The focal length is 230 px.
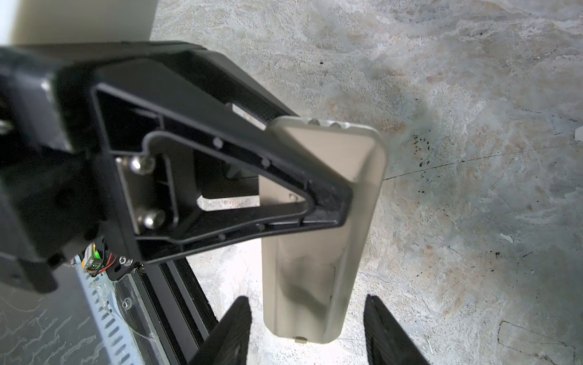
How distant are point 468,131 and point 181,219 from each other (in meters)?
0.261

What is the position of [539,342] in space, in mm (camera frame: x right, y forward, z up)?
(210, 189, -126)

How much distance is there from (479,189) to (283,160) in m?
0.230

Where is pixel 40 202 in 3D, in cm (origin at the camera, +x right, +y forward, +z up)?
(-6.7, 6.8, -0.5)

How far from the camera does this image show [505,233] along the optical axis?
204 millimetres

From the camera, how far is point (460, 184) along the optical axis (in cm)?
21.9

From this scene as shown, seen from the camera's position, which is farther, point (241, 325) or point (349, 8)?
point (349, 8)

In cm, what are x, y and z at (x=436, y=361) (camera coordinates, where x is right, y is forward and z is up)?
(13.1, 20.9, -15.1)

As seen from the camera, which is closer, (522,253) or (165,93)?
(165,93)

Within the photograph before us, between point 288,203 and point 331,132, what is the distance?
0.095ft

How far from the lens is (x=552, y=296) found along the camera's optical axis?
0.190m

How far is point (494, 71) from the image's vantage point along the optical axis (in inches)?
8.71

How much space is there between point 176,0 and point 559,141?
49.4 cm

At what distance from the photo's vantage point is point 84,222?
3.22 inches

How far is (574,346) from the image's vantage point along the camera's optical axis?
0.597ft

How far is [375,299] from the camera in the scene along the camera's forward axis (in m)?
0.082

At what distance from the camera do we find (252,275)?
268mm

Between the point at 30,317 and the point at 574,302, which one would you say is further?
the point at 30,317

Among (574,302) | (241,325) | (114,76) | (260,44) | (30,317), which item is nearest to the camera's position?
(114,76)

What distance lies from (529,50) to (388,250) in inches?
9.16

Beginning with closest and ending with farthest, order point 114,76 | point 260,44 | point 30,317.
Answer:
point 114,76, point 260,44, point 30,317

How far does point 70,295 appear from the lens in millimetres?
332

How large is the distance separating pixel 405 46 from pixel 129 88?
27.8 centimetres
